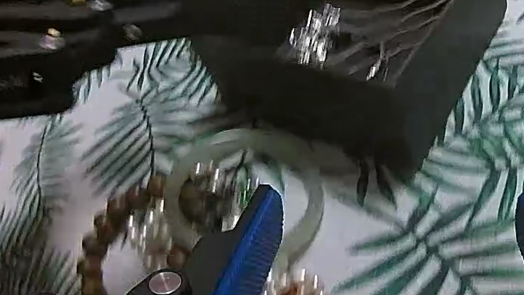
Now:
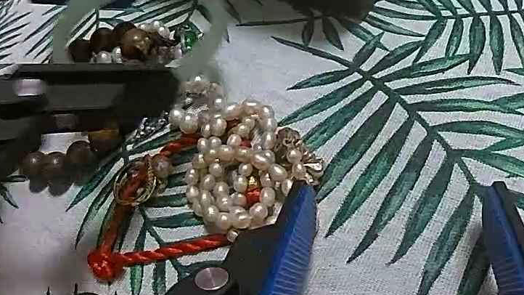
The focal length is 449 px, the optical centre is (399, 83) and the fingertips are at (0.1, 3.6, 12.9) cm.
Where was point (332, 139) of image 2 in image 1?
out of view
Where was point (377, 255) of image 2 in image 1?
out of view
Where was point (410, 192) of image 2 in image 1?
out of view
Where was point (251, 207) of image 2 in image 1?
out of view
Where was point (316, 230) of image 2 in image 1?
out of view
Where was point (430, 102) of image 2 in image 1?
[482, 270]
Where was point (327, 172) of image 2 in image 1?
out of view
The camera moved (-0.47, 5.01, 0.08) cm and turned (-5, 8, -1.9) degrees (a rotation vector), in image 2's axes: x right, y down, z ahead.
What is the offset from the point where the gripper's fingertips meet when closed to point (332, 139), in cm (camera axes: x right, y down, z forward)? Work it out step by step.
Match in image 1: out of view, so can't triangulate
Estimated depth ~ 15.5 cm
Right of the camera = (x - centre x) * depth / focal length = (332 - 399) * 15.5 / 449 = -2.3 cm
Down from the camera = (y - centre y) * depth / focal length = (139 - 83) * 15.5 / 449 = 1.9 cm
From the fingertips = (right, down, depth) - fingertips = (-2.3, 1.9, 15.5) - (0.1, 3.6, 12.9) = (-2.4, -1.7, 2.6) cm
Between the fingers? no
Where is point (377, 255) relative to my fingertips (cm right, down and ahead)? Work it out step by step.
Match in image 1: out of view, so can't triangulate
Estimated depth ~ 12.6 cm
Right of the camera ~ -0.7 cm
Down from the camera ~ 5.1 cm
From the fingertips = (right, down, depth) - fingertips = (-0.7, 5.1, 12.6) - (0.1, 3.6, 12.9) = (-0.8, 1.5, -0.3) cm
Between the fingers? maybe
